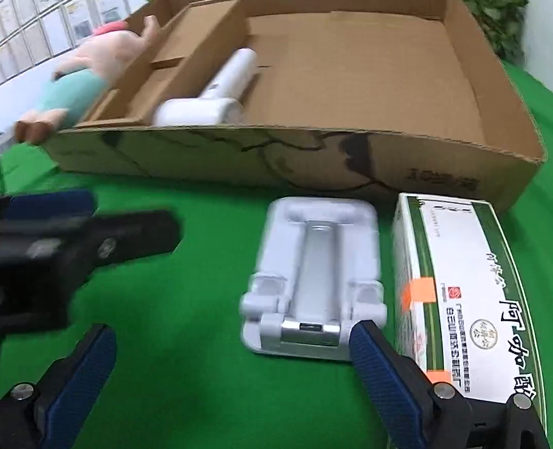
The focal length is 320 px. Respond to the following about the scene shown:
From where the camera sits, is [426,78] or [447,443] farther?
[426,78]

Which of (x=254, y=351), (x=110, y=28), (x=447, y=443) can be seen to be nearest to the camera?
(x=447, y=443)

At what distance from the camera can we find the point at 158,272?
0.611 feet

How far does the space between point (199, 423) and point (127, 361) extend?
53 millimetres

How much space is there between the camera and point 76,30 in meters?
1.276

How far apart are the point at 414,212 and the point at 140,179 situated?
230 mm

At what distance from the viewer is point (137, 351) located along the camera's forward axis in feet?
0.474

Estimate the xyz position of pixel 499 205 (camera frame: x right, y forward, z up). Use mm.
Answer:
(148, 169, 14)

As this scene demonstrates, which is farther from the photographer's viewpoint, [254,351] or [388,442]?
[254,351]

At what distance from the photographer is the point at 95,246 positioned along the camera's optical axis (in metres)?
0.082

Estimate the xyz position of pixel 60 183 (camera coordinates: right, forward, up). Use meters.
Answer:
(-0.232, 0.281, 0.048)

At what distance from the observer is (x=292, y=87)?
29.3 cm

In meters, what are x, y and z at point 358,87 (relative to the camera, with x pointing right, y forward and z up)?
(0.082, 0.279, 0.132)

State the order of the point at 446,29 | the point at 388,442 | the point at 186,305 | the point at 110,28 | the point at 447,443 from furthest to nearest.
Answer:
1. the point at 446,29
2. the point at 110,28
3. the point at 186,305
4. the point at 388,442
5. the point at 447,443

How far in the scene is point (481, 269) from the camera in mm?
123

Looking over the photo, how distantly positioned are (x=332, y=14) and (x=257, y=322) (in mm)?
430

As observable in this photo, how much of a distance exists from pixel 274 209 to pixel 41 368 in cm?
17.9

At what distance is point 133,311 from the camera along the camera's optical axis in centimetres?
16.3

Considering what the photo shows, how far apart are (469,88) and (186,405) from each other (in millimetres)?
355

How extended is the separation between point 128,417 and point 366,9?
516 mm

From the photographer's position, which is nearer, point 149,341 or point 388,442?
point 388,442

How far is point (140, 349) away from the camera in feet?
0.477

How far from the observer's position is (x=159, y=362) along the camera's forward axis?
0.140 metres
